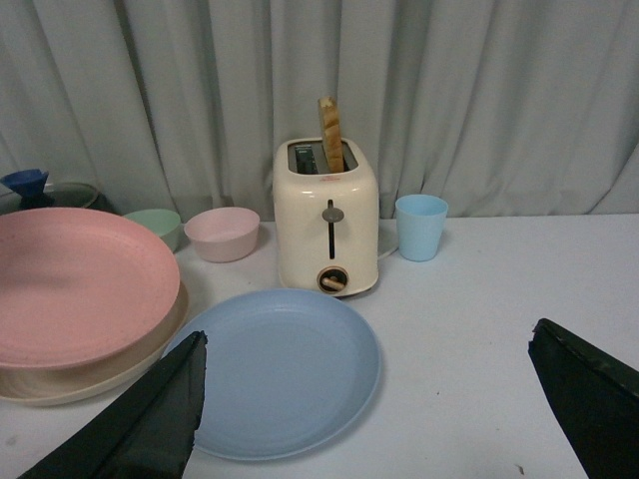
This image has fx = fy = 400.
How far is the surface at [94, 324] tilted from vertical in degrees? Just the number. 79
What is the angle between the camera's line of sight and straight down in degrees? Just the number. 60
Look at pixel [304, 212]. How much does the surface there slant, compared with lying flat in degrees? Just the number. 83
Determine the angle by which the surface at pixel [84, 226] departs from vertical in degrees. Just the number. 38
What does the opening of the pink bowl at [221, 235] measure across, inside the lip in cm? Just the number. 10.8
